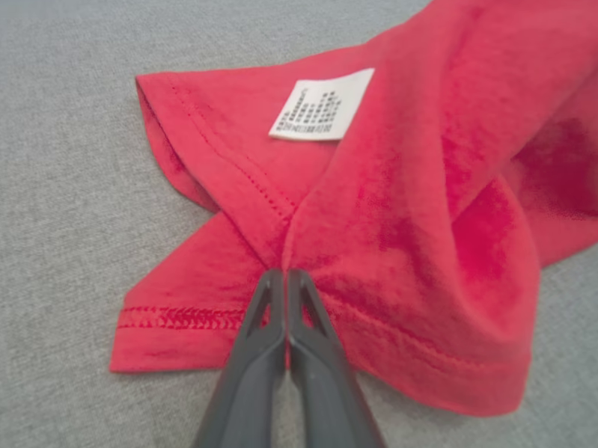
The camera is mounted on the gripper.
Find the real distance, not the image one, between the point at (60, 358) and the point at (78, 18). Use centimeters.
22.2 centimetres
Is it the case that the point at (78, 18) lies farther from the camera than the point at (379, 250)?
yes
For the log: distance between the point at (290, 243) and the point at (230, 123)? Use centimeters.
6.9 centimetres
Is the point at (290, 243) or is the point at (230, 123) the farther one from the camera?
the point at (230, 123)
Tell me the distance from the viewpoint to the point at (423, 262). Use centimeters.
9.7 centimetres
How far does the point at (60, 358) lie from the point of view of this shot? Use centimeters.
10.2 centimetres
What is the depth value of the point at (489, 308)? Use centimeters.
10.2 centimetres
